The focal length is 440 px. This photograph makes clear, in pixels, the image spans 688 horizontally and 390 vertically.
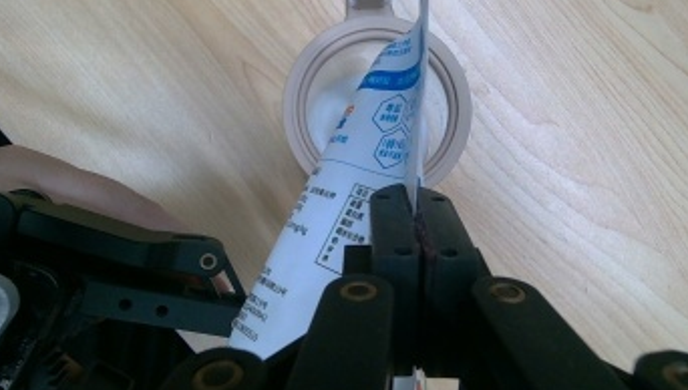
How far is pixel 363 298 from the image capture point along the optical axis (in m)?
0.072

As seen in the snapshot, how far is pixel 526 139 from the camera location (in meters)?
0.273

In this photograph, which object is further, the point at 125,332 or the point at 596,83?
the point at 125,332

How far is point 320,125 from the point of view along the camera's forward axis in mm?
192

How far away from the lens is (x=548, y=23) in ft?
0.897

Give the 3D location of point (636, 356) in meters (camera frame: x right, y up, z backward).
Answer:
(0.193, -0.107, -0.272)

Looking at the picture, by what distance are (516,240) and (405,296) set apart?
0.216m

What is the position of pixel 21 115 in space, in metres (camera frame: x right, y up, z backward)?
(-0.196, 0.048, -0.277)

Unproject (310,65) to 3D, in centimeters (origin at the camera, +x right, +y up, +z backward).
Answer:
(-1.3, 5.4, -18.3)

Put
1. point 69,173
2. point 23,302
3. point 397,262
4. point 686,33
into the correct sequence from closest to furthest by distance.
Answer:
1. point 397,262
2. point 23,302
3. point 69,173
4. point 686,33

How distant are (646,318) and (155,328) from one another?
337 mm

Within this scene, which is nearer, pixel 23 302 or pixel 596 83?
pixel 23 302

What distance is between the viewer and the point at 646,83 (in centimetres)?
27.3

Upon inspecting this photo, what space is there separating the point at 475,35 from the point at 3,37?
289 millimetres

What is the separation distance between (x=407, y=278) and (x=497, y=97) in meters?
0.225

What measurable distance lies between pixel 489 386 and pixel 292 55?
24.6cm

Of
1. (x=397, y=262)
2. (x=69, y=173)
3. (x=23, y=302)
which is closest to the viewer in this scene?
(x=397, y=262)

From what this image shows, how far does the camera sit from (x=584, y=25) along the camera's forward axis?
0.273m

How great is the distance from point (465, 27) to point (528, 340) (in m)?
0.254

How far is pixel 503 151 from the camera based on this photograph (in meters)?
0.274

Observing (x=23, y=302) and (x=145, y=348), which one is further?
(x=145, y=348)

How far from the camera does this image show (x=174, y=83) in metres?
0.276

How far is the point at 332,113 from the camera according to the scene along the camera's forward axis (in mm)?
196
